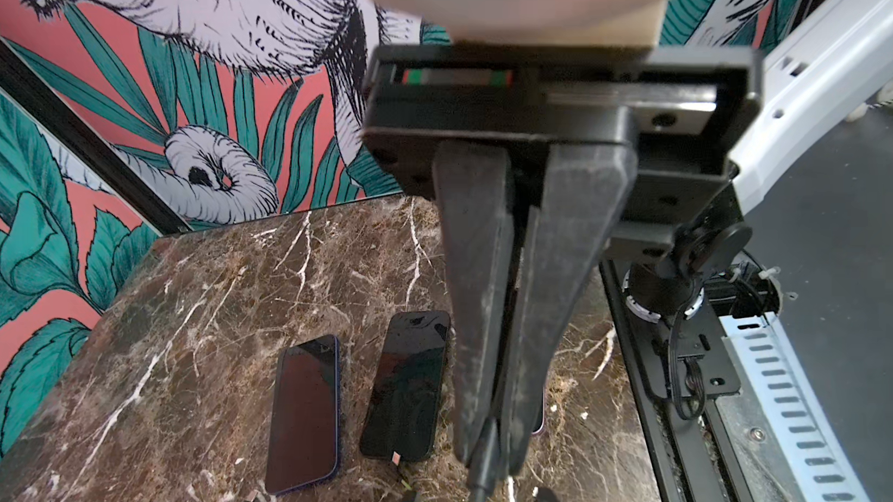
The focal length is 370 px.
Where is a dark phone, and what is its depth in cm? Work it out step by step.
Position in the image: (306, 406)
Edge pixels: (301, 486), (304, 343)
Size in pixels = √((304 − 301)² + (486 − 343)²) = 143 px
Physical size ≈ 14.4 cm
Depth = focal length × physical size / size in pixels = 370 × 14.4 / 143 = 37.3 cm
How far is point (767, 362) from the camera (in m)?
0.311
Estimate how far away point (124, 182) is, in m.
0.618
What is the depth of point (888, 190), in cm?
38.0
